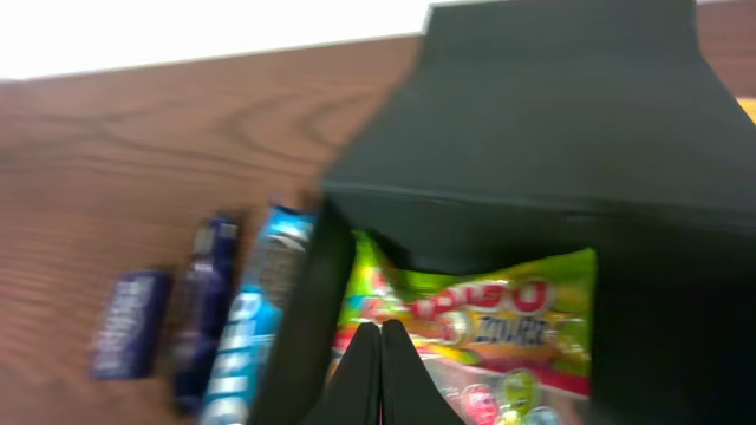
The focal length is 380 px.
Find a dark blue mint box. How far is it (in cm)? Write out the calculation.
Location: (130, 332)
Edges: (117, 378), (143, 271)
Apparent size = sqrt((143 - 117)^2 + (378 - 271)^2) = 110 px
True size ≈ 7.5 cm
Depth = focal length * true size / apparent size = 380 * 7.5 / 110 = 25.9 cm
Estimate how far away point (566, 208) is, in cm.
15.7
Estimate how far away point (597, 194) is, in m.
0.158
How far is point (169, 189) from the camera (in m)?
0.360
